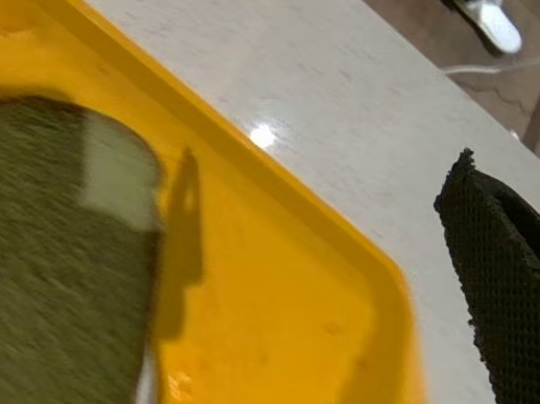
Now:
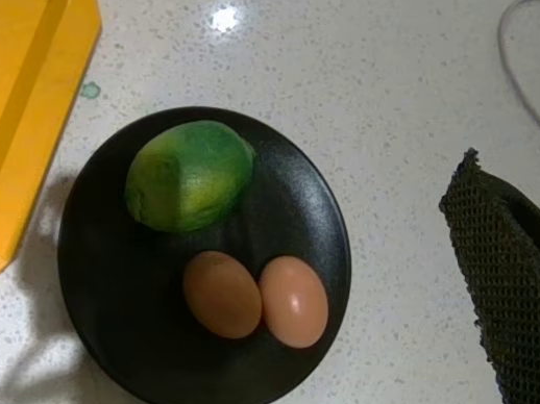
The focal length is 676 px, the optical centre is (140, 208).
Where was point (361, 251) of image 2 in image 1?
out of view
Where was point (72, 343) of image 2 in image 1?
out of view
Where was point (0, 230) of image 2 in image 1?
out of view
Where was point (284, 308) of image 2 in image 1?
out of view
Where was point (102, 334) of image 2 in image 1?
out of view
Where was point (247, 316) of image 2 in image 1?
out of view
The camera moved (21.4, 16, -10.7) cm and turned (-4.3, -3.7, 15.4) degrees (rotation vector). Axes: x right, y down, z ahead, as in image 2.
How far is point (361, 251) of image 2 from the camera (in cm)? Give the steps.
Match in image 1: out of view, so can't triangulate
Estimated depth: about 49.2 cm
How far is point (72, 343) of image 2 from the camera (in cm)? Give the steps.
Match in image 1: out of view, so can't triangulate
Estimated depth: about 42.7 cm
